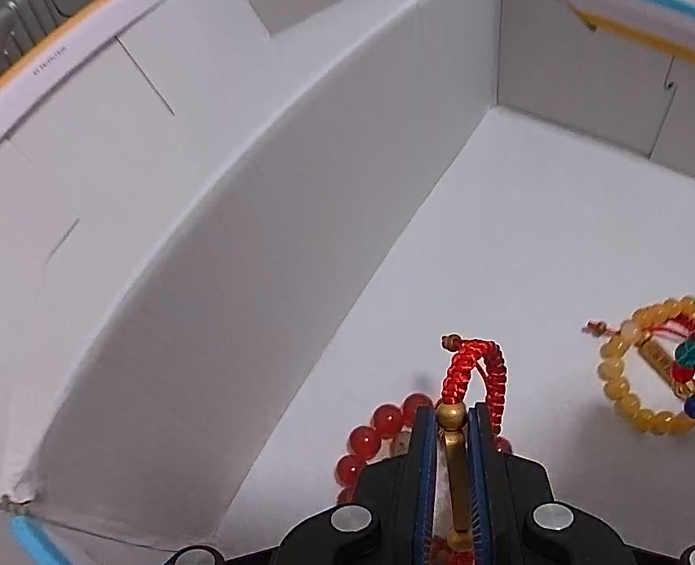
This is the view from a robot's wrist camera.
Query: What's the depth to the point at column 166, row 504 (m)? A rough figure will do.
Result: 0.17 meters from the camera.
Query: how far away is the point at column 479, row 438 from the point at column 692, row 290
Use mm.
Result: Around 200 millimeters.
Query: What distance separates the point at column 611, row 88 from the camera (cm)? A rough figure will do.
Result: The point at column 611, row 88 sits about 26 centimeters away.
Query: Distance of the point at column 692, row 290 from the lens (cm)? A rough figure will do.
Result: 22 centimeters.
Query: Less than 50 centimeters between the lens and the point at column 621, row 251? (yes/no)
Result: Yes
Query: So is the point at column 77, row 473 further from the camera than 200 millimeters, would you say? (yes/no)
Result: No
